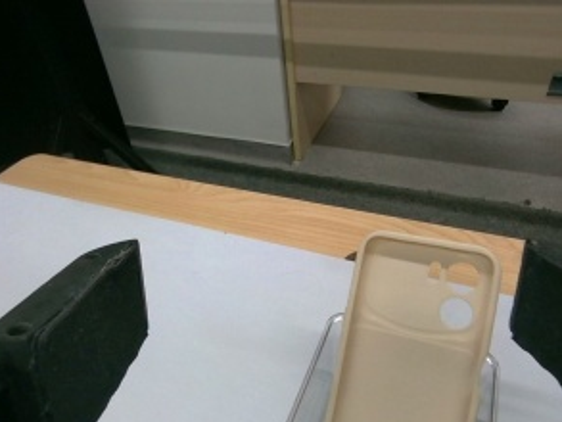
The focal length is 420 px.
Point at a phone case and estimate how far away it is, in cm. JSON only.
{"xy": [424, 292], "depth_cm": 24.7}
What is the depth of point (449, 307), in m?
0.243
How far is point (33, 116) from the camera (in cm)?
138.7
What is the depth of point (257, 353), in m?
0.328
